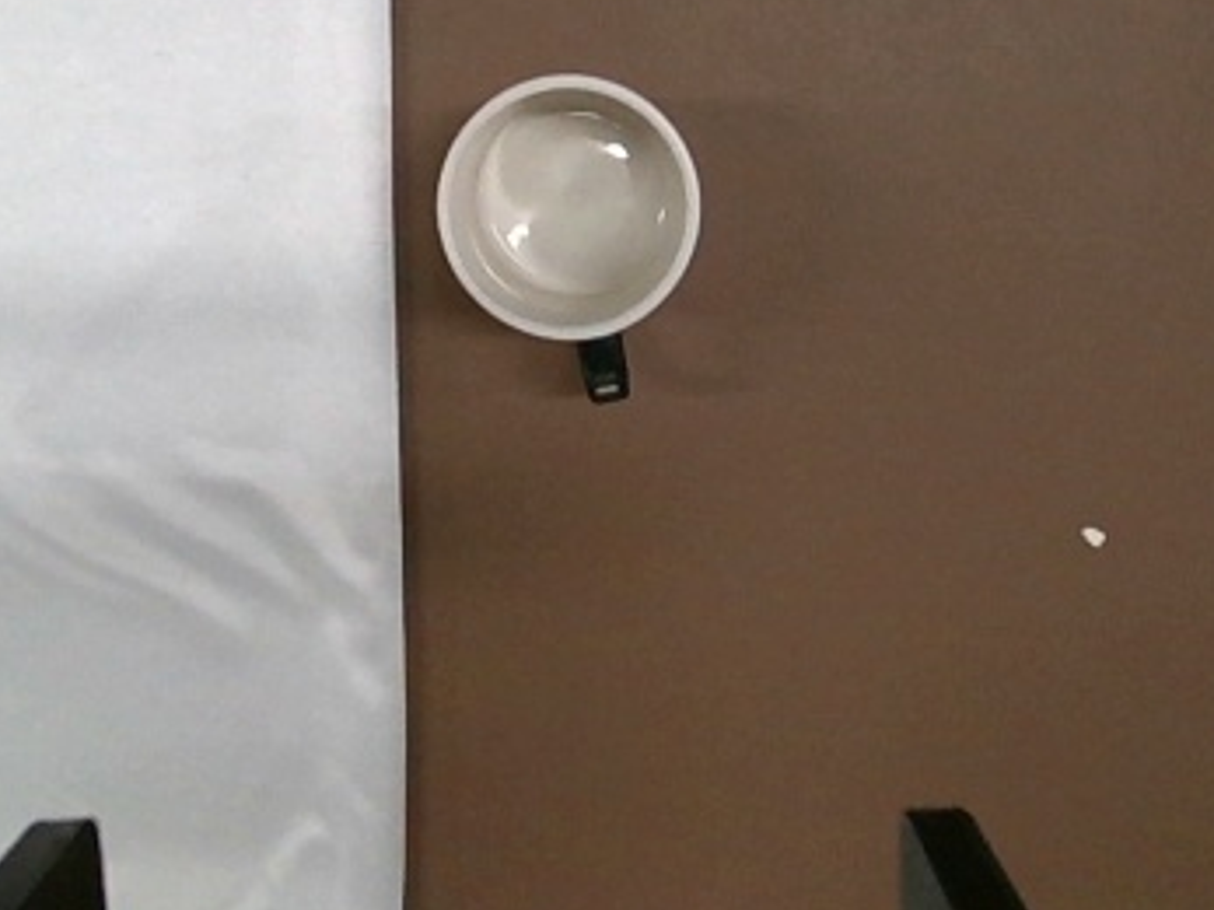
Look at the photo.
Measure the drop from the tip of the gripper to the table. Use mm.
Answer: The drop is 422mm.
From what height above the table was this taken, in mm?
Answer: It's 573mm up.
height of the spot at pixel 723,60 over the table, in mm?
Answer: It's 0mm up.
